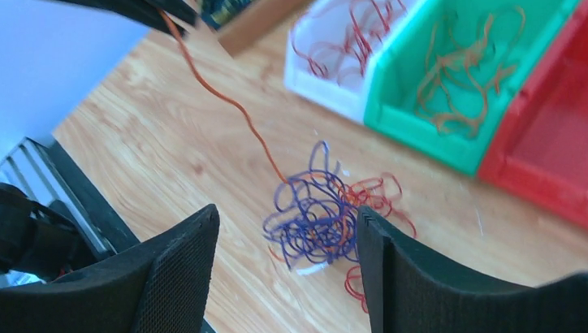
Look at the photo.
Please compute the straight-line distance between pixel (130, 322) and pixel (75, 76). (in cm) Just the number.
73.2
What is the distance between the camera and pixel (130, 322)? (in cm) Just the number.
7.1
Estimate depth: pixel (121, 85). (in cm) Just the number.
62.3
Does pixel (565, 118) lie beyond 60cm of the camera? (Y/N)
N.
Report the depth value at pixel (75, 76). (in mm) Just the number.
664
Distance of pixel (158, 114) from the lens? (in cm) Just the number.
54.7
